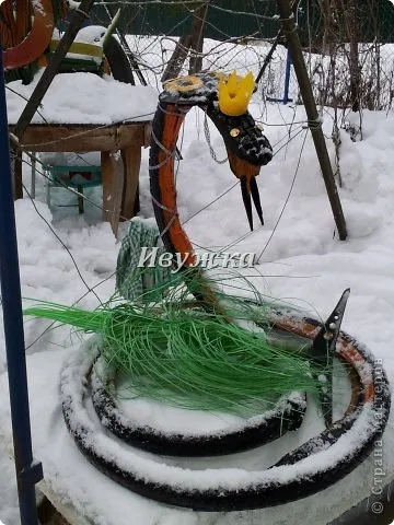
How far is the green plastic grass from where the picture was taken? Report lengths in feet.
5.6 ft
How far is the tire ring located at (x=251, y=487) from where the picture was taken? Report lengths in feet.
4.7 ft
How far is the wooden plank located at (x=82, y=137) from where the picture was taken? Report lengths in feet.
9.2 ft
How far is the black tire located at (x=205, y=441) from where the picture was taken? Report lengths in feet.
5.0 ft
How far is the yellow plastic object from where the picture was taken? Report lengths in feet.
5.5 ft
